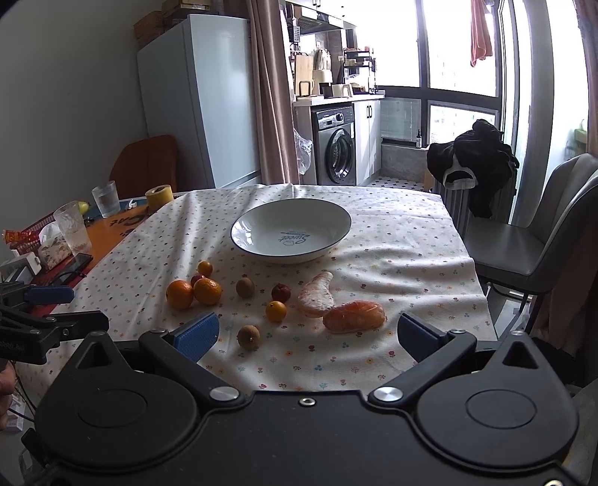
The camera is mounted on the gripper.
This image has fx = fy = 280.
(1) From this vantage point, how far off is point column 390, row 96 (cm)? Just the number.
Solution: 262.6
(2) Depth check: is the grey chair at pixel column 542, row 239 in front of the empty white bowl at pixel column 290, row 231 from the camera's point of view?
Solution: No.
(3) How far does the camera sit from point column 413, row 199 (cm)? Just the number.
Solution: 63.2
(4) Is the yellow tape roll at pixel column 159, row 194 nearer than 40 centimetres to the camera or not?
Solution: No.
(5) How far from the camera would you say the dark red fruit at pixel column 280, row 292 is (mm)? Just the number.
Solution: 366
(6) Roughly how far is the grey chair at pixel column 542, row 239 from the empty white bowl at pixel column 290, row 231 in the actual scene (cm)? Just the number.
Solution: 114.6
